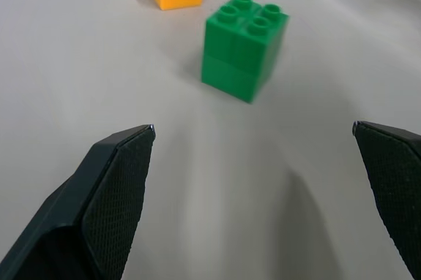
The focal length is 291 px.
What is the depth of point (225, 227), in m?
0.108
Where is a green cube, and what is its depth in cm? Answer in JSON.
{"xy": [244, 44], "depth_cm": 13.4}
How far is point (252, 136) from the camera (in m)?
0.140
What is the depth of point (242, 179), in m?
0.123
